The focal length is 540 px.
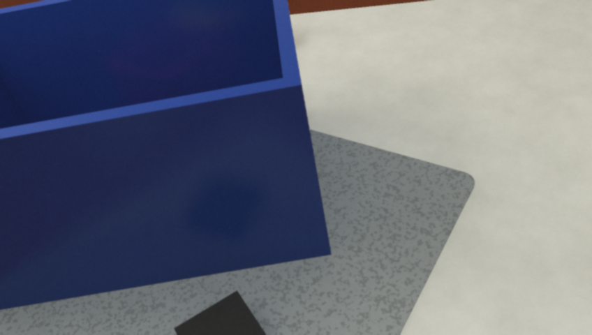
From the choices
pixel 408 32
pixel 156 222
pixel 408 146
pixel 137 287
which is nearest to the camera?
pixel 156 222

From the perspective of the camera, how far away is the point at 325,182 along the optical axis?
0.65 metres

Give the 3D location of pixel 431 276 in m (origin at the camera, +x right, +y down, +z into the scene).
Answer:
(0.135, 0.108, 0.537)

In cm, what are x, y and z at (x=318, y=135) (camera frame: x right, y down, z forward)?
(3.0, -4.2, 71.5)

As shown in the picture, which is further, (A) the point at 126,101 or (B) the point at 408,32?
(B) the point at 408,32

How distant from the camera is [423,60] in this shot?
0.81 meters

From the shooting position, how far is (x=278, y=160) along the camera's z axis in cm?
47.4

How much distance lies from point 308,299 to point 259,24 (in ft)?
1.09

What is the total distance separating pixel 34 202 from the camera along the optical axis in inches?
18.98

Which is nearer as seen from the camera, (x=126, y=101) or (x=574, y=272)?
(x=574, y=272)

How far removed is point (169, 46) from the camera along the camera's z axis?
661 millimetres

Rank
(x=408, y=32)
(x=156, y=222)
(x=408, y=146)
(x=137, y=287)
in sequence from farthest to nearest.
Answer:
(x=408, y=32) → (x=408, y=146) → (x=137, y=287) → (x=156, y=222)

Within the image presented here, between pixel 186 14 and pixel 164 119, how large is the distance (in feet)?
0.81

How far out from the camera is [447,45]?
82.8cm

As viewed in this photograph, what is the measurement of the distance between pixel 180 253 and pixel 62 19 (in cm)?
31.2

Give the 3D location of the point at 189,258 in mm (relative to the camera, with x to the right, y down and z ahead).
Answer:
(-110, 94, 555)

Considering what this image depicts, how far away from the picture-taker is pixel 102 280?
56.7cm

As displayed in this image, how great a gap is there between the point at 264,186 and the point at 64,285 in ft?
0.82

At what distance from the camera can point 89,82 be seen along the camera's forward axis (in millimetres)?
685

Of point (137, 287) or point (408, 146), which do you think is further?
point (408, 146)

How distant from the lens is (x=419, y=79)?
0.78 m

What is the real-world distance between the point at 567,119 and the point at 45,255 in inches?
24.39

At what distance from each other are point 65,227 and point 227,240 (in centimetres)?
15.3
